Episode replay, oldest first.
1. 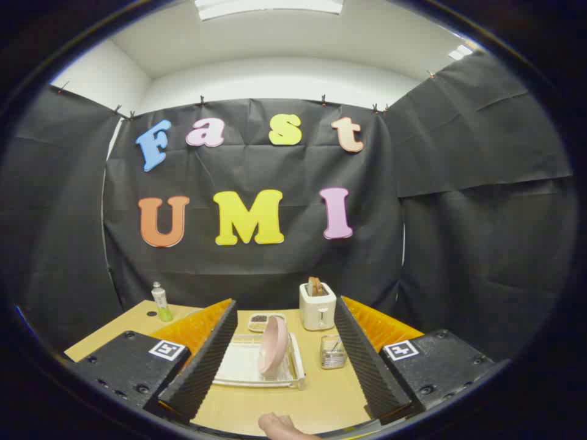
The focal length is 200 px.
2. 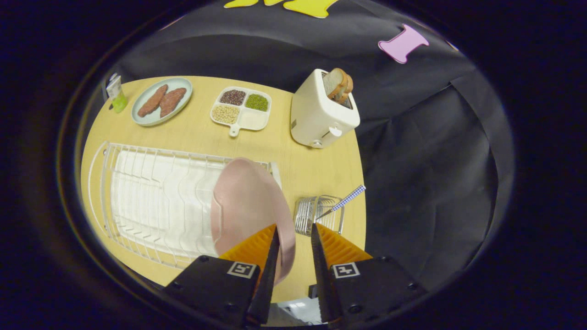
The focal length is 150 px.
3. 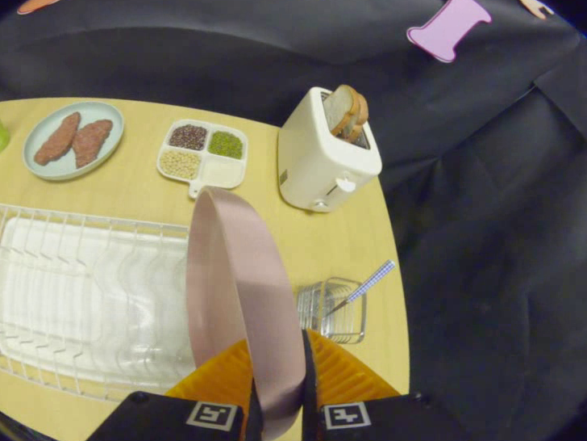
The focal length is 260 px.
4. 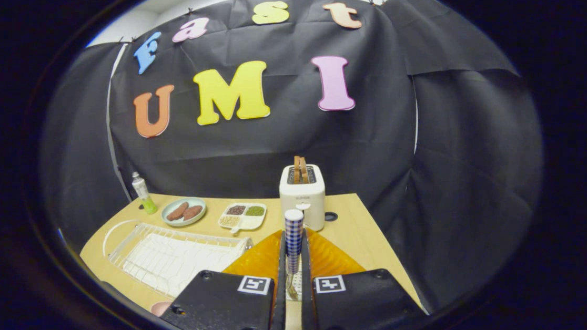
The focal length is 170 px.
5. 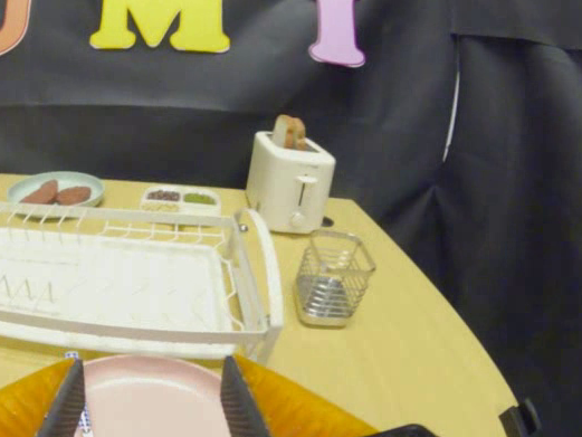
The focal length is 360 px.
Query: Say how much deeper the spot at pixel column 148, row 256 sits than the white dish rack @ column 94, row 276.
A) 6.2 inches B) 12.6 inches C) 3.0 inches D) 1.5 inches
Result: C)
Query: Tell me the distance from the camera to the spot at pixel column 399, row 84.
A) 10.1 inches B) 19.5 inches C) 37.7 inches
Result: C)
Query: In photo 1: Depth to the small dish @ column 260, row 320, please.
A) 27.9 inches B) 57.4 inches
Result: A)
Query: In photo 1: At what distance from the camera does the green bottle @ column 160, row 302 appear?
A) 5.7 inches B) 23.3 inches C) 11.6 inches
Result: B)
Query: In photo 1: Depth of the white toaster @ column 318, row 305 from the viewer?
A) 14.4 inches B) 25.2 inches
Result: B)
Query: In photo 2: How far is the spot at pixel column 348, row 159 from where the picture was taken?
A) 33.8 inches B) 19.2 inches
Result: B)
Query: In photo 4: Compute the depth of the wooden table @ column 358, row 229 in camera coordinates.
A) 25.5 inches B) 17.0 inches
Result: B)
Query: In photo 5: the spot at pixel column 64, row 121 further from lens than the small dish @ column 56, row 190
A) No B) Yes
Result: B)
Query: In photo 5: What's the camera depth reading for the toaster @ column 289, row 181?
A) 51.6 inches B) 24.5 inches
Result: B)
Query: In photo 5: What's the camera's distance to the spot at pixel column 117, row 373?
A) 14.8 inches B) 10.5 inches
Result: B)
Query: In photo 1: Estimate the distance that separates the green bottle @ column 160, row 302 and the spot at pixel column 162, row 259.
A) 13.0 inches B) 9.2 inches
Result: A)
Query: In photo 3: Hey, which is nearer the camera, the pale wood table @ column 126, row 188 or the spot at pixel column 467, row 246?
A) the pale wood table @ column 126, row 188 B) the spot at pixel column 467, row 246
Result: A)
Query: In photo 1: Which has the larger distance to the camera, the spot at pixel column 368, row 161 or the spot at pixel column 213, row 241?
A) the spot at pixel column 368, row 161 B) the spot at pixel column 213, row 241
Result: A)
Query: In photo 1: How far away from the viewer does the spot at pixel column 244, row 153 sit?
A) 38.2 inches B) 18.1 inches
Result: A)
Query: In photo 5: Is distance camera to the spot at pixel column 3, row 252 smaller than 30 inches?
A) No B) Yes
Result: B)
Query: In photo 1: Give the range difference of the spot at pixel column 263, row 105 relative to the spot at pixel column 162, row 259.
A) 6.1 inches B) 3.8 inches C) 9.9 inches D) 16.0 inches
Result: A)
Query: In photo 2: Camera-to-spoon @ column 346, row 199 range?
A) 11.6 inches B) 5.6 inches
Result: A)
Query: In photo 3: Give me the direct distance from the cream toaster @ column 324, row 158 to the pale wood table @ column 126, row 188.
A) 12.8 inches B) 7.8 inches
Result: A)
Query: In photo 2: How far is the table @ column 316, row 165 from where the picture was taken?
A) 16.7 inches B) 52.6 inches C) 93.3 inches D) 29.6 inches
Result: A)
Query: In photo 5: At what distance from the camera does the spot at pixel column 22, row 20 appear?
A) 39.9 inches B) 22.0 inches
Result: B)
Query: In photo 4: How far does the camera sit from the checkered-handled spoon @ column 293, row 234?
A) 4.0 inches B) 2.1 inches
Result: A)
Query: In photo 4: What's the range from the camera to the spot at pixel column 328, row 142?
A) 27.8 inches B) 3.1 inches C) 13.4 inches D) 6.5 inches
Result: A)
